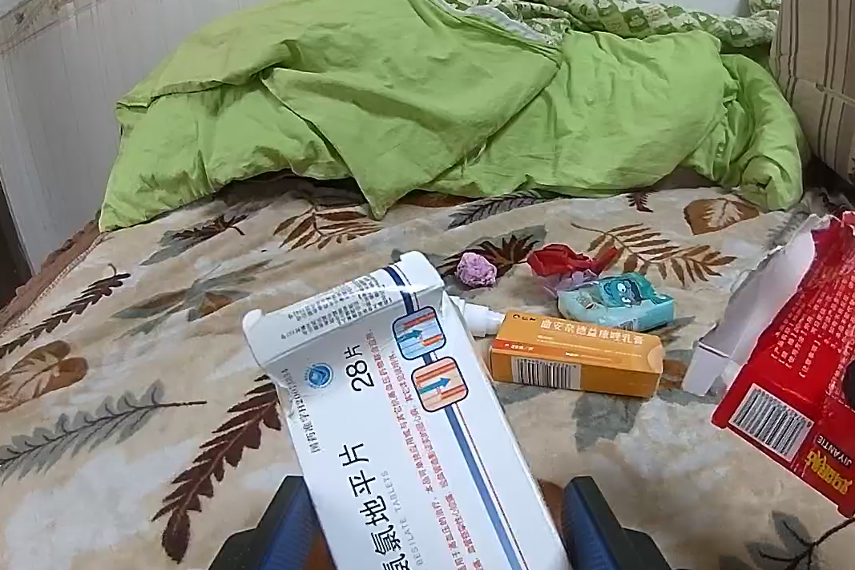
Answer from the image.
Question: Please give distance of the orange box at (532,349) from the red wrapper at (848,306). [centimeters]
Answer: Approx. 18.9 cm

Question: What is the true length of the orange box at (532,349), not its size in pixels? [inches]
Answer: Approx. 4.1 in

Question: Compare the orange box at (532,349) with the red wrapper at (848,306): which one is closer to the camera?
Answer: The red wrapper

